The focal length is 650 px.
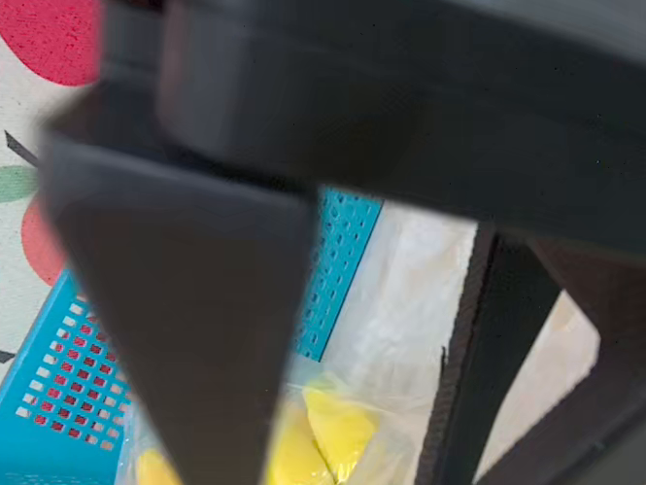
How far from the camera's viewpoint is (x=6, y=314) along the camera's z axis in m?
0.641

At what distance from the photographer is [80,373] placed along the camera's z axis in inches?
21.96

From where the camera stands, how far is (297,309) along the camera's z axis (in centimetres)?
6.2

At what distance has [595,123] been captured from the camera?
51 millimetres

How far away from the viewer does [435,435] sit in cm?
11.7

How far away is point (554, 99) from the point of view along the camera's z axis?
51mm

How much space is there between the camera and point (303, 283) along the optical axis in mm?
60
